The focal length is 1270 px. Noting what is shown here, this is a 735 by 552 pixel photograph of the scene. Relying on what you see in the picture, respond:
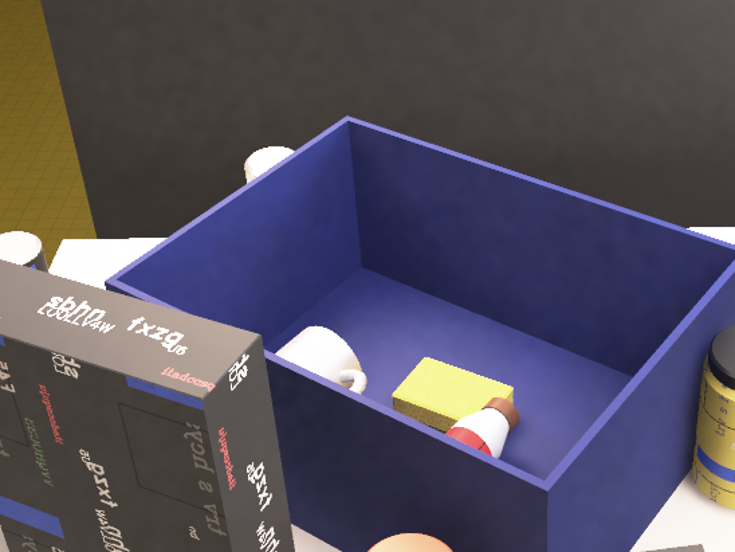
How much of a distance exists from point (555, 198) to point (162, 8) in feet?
1.639

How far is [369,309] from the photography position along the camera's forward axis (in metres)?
1.212

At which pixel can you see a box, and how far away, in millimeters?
(125, 462), 747 millimeters

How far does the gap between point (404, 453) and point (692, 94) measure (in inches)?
25.66

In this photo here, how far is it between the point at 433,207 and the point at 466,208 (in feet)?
0.123

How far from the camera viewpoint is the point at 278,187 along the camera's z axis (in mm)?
1118

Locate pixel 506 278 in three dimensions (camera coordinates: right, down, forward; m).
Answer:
(0.125, 0.002, 1.144)

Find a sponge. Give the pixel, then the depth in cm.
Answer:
(445, 394), 106.6 cm

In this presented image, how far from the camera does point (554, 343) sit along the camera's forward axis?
1148 mm

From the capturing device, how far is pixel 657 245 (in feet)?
3.321

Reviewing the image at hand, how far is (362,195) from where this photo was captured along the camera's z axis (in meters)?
1.210

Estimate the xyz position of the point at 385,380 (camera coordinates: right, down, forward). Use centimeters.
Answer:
(1.6, 9.2, 112.8)

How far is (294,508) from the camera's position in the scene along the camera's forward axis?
991 mm

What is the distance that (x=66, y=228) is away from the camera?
276.6 cm

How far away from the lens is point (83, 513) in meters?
0.803
